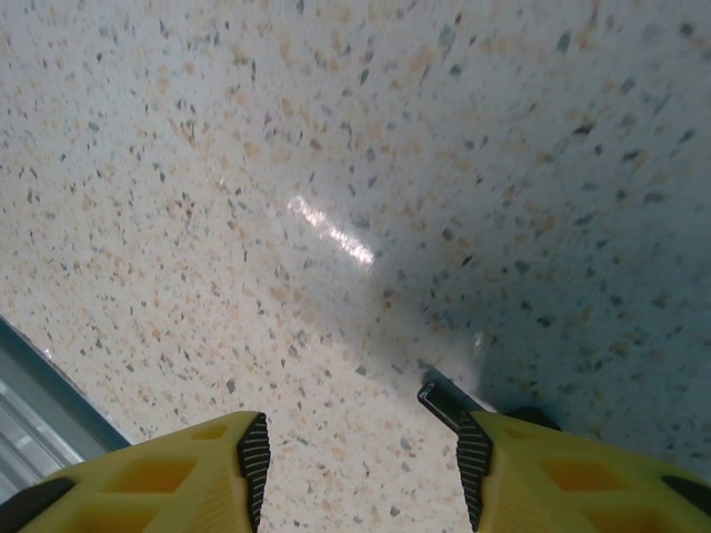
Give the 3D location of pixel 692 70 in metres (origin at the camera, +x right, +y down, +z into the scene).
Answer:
(0.054, -0.032, 0.069)

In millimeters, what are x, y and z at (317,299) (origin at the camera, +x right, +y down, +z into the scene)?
(-10, 7, 113)

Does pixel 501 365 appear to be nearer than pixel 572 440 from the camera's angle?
No

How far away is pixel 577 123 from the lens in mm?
77

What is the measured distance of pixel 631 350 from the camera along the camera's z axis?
0.09m

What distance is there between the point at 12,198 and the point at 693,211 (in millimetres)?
204

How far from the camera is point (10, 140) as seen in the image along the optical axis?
5.86 inches

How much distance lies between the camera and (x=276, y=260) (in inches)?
4.53

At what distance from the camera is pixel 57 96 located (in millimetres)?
133

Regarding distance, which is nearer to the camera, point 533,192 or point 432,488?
point 533,192

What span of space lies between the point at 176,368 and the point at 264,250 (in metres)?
0.06

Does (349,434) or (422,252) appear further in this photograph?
(349,434)

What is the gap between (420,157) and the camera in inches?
3.59

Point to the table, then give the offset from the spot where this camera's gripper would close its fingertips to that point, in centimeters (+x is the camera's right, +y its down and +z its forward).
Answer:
[333,167], offset (-0.7, -5.9, 0.7)

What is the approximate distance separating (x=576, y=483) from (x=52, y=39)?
17.1 cm

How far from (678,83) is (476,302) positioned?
0.05 meters

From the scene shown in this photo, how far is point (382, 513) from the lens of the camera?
0.13 m

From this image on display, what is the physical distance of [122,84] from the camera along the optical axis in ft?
0.39
